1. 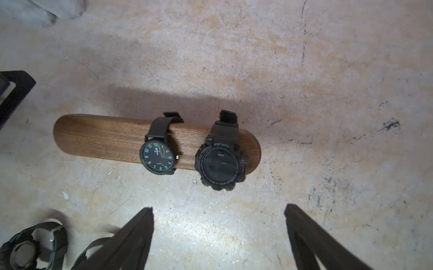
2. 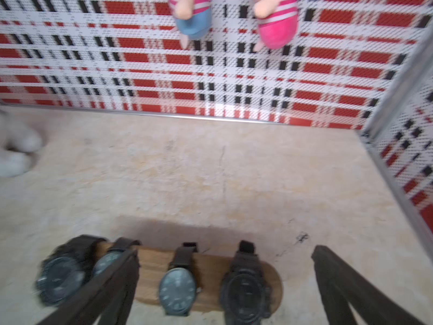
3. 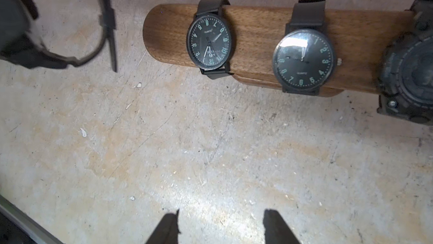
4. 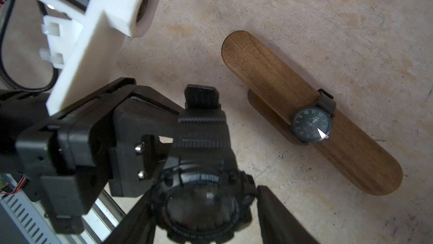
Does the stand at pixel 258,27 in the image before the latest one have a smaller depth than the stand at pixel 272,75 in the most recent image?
Yep.
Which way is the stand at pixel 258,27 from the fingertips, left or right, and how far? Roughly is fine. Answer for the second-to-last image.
Right by 29 mm.
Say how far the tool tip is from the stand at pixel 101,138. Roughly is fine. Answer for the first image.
174 mm.
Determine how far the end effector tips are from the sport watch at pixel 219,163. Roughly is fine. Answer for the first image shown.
60 mm.
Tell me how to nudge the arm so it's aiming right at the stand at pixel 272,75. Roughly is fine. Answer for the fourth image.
Right by 83 mm and up by 33 mm.
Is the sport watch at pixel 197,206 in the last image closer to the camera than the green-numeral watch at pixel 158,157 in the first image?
Yep.
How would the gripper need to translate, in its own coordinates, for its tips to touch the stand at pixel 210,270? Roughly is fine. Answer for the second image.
Left by 18 mm, down by 111 mm and forward by 71 mm.
